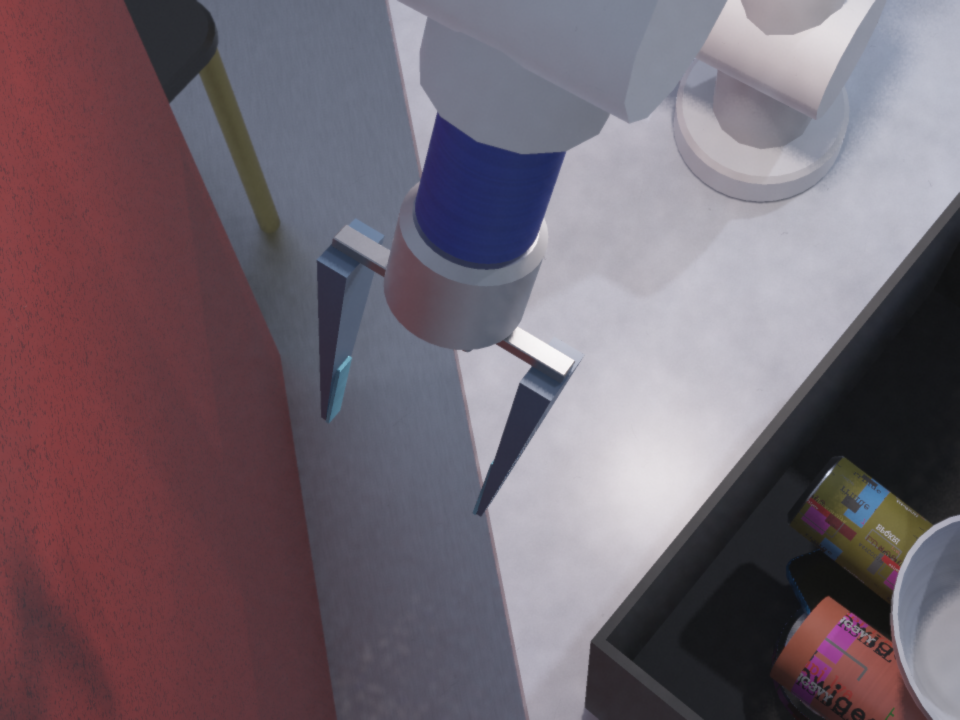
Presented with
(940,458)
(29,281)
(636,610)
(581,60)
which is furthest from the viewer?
(940,458)

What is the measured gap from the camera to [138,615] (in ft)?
3.089

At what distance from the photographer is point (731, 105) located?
113.0 centimetres

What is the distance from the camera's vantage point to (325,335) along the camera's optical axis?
2.403 feet

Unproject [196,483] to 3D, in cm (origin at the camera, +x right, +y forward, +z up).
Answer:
(-20.9, 123.7, -9.1)

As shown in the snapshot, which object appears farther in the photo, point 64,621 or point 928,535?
point 928,535

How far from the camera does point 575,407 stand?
113.8cm

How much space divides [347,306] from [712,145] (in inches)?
20.26

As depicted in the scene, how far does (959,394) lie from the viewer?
1.126 m

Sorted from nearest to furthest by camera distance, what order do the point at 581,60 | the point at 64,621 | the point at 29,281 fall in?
the point at 581,60, the point at 64,621, the point at 29,281

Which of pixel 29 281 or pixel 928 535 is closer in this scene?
pixel 29 281

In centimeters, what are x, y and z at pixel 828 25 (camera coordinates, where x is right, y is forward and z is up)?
(21.2, 101.9, 20.3)

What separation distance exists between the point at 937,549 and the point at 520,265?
401 millimetres

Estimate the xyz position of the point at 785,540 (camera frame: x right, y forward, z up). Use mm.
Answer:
(200, 1097, -118)

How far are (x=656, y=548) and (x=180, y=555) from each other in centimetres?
31.5

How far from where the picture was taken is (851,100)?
47.65 inches

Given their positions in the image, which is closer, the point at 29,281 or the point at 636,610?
the point at 29,281

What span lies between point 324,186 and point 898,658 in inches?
55.49

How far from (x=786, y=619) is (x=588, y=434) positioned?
17.8 centimetres

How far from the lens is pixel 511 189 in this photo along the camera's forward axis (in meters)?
0.597

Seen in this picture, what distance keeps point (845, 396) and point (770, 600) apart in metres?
0.147

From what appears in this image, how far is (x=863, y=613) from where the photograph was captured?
3.373ft

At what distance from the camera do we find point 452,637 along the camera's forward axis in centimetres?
195.6
